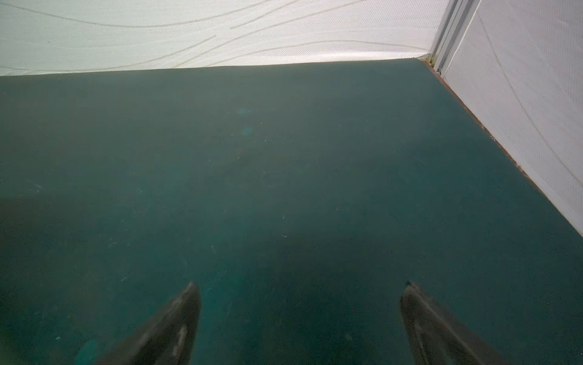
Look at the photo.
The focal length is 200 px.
How far from the camera would you say pixel column 219, row 234 is? Round it.
approximately 19 cm
Depth ordering question: pixel column 479, row 150 in front of pixel column 224, row 33 relative to the camera?
yep
I want to know how far pixel column 64, row 253 is from the camera. Round it.
approximately 18 cm
Estimate the distance from the camera to pixel column 150, row 92. Round it.
approximately 33 cm
